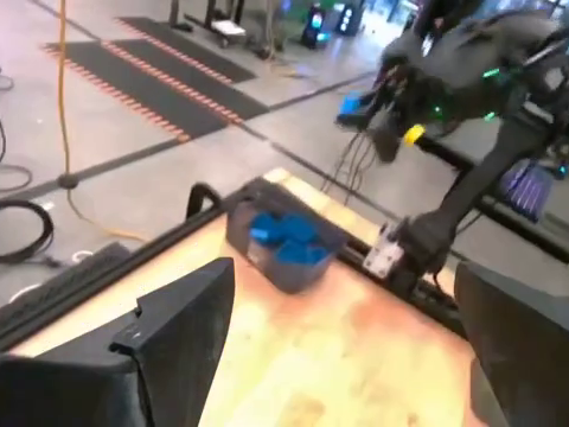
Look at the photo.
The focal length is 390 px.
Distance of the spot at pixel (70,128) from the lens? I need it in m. 2.27 m
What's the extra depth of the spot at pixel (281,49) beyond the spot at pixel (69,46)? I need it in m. 1.46 m
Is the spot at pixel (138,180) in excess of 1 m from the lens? Yes
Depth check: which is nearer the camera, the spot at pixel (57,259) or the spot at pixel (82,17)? The spot at pixel (57,259)
